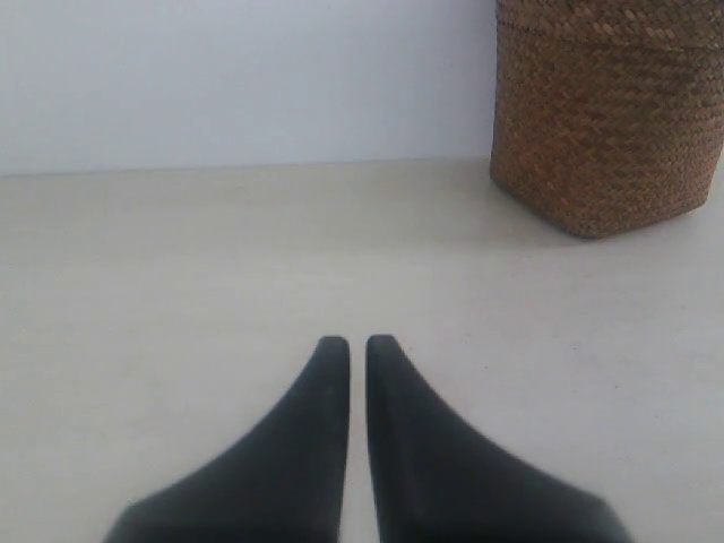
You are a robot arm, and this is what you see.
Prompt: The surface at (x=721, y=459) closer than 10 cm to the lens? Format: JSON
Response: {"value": false}

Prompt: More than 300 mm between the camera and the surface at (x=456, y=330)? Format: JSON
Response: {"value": true}

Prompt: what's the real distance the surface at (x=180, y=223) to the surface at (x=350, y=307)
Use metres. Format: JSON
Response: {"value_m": 0.224}

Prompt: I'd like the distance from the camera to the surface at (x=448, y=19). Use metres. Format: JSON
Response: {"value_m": 0.608}

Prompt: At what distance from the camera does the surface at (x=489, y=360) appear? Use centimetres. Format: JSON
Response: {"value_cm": 38.6}

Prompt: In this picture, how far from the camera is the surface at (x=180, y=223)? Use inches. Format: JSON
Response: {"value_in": 22.1}

